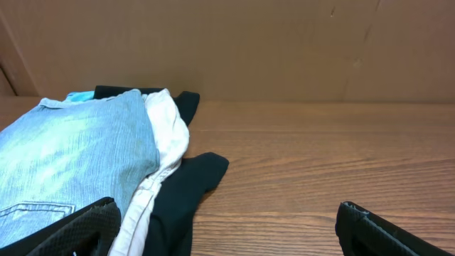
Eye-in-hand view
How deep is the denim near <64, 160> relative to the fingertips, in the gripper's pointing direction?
156 millimeters
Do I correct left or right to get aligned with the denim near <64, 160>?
Left
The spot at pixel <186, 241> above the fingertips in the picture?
No
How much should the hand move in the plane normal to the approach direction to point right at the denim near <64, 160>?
195 millimeters left, then 81 millimeters down
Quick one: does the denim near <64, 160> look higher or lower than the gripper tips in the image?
Higher
